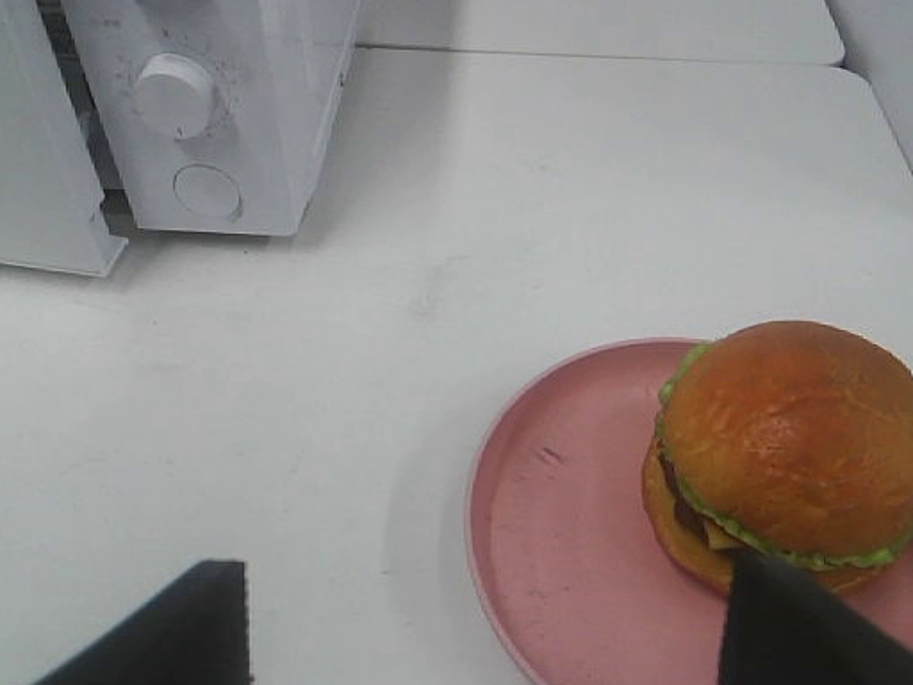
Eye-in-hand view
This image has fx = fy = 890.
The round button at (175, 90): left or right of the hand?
left
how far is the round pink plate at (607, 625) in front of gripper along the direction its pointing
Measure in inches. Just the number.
8.4
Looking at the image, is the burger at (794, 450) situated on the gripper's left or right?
right
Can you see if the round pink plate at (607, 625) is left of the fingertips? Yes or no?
No
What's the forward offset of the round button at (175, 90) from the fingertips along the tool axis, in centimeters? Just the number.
35.7
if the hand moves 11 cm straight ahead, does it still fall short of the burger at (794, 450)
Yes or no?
Yes
